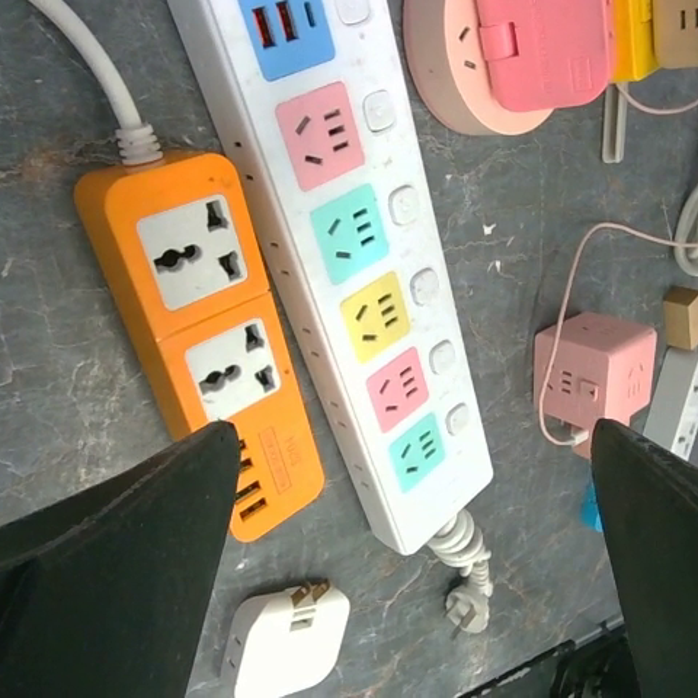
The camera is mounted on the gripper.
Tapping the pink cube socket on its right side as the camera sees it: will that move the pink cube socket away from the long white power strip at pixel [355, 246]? No
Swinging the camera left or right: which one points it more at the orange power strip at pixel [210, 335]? Left
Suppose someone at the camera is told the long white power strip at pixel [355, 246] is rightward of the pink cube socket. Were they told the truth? No
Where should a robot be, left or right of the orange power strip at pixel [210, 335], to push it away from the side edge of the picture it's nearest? Left
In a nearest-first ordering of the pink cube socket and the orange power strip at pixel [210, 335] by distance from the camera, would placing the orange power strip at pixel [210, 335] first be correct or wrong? Correct
